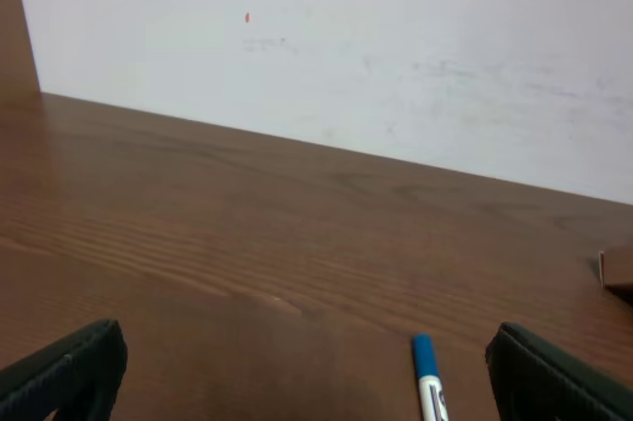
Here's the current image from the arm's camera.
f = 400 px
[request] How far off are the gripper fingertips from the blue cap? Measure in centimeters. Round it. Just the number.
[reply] 22
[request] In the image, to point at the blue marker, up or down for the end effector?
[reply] down
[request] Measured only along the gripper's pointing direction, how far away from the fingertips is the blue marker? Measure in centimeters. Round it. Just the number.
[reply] 10
